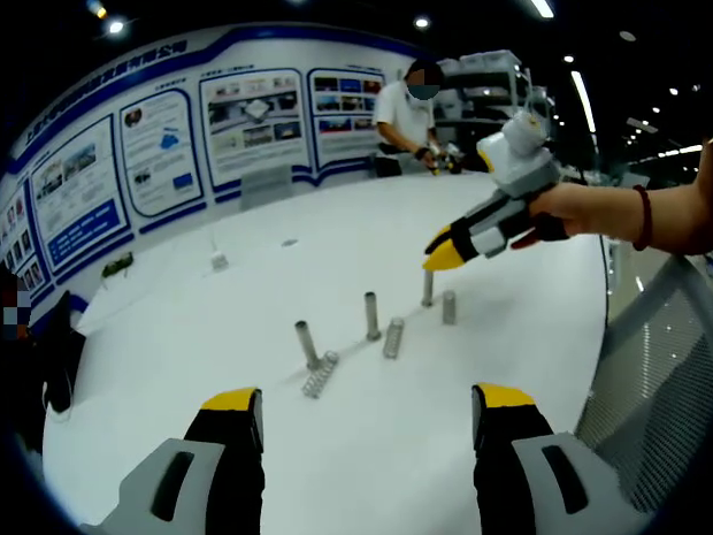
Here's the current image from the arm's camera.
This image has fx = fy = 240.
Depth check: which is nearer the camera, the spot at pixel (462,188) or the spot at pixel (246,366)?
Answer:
the spot at pixel (246,366)
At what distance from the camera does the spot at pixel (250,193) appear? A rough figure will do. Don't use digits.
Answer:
one hundred sixty-eight centimetres
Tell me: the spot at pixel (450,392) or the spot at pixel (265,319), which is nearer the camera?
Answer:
the spot at pixel (450,392)
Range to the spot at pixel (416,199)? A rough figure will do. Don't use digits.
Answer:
eighty-two centimetres
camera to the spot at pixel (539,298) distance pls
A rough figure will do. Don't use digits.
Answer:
twenty-eight centimetres
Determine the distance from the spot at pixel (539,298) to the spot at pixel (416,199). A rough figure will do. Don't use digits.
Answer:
sixty-one centimetres
